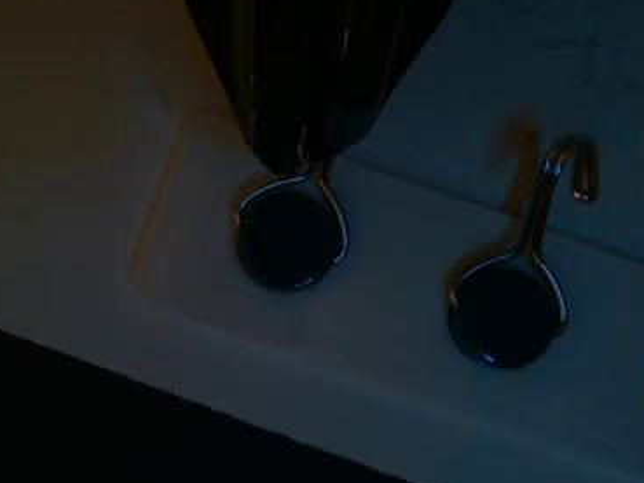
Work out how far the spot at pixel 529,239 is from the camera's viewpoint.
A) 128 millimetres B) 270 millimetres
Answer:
A)
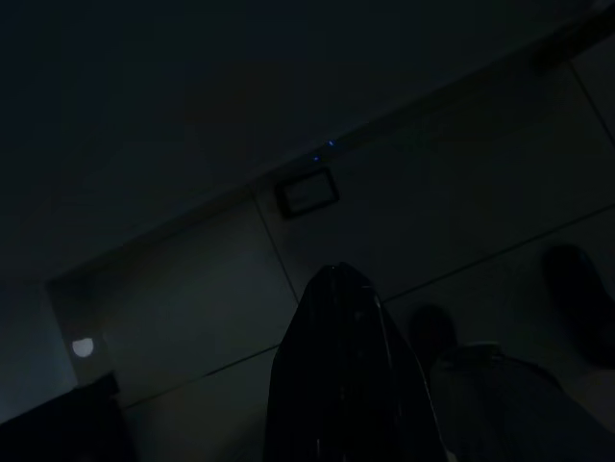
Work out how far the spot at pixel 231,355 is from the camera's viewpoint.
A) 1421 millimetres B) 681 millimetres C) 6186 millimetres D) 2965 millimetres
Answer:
B)
